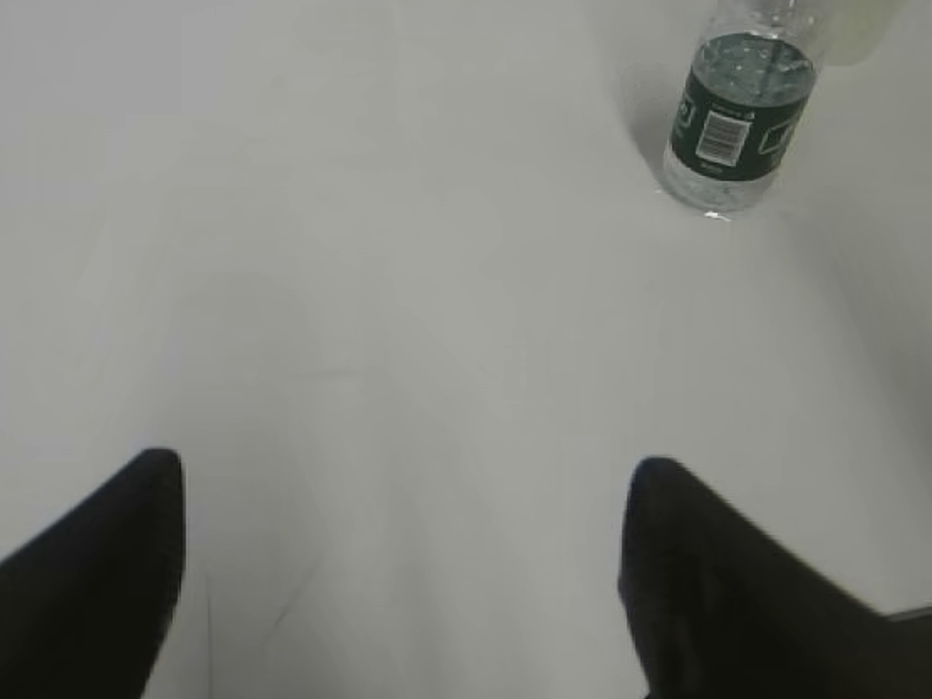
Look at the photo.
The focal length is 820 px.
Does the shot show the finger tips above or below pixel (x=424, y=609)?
above
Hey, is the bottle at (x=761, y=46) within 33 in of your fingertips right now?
yes
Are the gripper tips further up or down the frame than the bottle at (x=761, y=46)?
down
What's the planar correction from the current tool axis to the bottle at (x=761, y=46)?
6.8 in to the right, then 1.2 in up
